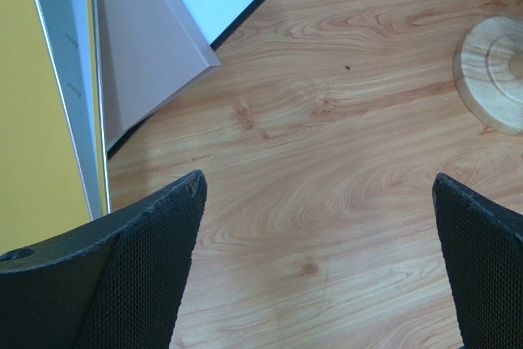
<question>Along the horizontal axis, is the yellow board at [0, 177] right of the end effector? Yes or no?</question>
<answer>no</answer>
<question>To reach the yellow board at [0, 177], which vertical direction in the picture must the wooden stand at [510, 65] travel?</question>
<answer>down</answer>
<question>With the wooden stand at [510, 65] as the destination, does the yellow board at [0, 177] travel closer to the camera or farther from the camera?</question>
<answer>farther</answer>
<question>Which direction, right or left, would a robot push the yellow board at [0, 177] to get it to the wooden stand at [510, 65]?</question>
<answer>right</answer>
